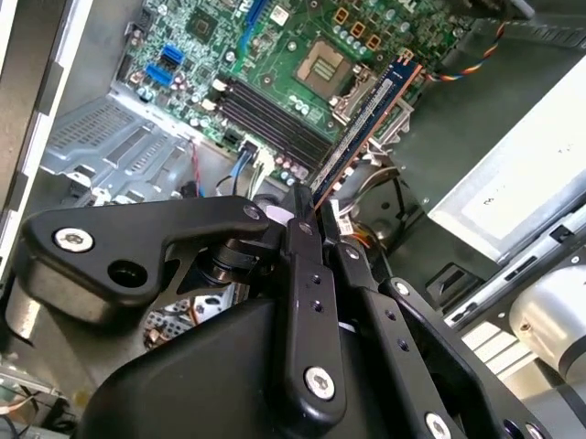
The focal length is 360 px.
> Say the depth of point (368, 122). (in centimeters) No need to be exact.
I'd say 14 cm.
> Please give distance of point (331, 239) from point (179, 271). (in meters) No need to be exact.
0.06 m or so.
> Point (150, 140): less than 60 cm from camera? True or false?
True
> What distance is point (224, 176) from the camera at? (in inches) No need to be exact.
It's 16 in away.
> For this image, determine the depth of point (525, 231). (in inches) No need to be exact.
It's 10 in away.
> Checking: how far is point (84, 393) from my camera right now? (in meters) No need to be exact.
The camera is 0.06 m from point (84, 393).
